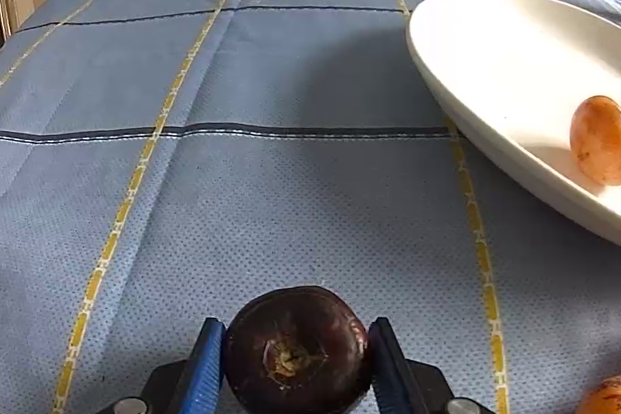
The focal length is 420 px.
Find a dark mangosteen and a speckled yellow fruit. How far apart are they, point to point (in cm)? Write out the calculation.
Dark mangosteen: at (295, 361), depth ≈ 10.7 cm
Speckled yellow fruit: at (607, 141), depth ≈ 14.7 cm
Difference across the image ≈ 15.7 cm
Depth difference = 14.7 - 10.7 = 4.0 cm
Distance = √(difference across the image² + depth difference²) = √(15.7² + 4.0²) = 16.2 cm
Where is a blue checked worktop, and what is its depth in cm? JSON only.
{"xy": [178, 186], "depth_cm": 19.1}
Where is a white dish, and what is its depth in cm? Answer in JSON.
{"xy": [508, 49], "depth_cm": 25.0}
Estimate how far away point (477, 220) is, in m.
0.172
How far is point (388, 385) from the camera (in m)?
0.095
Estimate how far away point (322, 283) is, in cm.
15.7
